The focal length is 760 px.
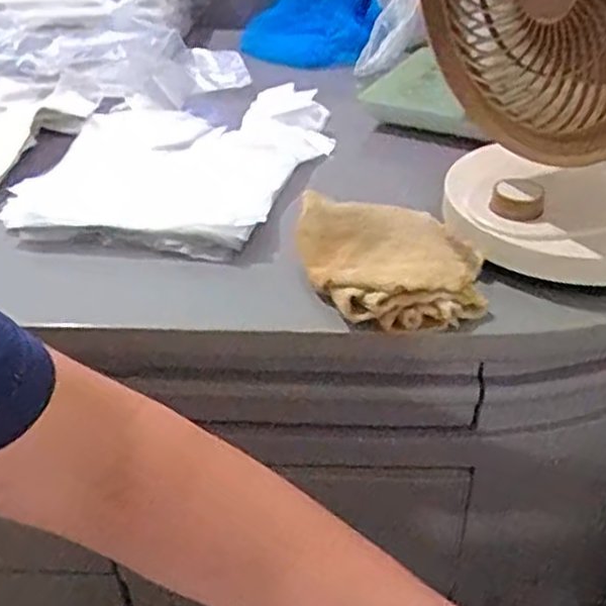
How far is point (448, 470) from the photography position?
586 millimetres

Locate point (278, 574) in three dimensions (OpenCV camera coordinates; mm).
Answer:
(-13, 144, 399)

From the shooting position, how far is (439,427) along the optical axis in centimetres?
56.6

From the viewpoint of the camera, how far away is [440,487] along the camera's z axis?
0.59m

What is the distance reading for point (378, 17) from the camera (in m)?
0.93

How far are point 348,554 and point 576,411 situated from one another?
26.0 centimetres

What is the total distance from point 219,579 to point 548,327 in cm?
27.3

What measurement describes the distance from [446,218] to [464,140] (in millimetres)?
201

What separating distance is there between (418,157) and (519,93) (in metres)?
0.25

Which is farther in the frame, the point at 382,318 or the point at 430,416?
the point at 430,416

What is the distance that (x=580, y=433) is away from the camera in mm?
594

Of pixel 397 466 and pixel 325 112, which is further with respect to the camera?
pixel 325 112

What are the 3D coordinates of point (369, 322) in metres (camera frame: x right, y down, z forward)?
(0.044, 0.013, 0.507)

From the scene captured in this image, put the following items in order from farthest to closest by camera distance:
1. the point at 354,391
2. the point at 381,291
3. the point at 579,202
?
the point at 579,202 → the point at 354,391 → the point at 381,291

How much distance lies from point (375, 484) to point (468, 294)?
17.8 centimetres

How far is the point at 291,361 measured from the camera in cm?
54.7

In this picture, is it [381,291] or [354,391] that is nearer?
[381,291]

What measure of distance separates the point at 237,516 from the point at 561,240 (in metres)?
0.29

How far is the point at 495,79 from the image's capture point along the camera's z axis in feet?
1.76

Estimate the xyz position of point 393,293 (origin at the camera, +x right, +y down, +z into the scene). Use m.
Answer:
(0.059, -0.006, 0.498)

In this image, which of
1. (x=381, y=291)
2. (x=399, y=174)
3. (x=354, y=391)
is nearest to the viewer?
(x=381, y=291)

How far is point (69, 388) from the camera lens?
381 mm

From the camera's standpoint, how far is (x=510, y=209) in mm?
556
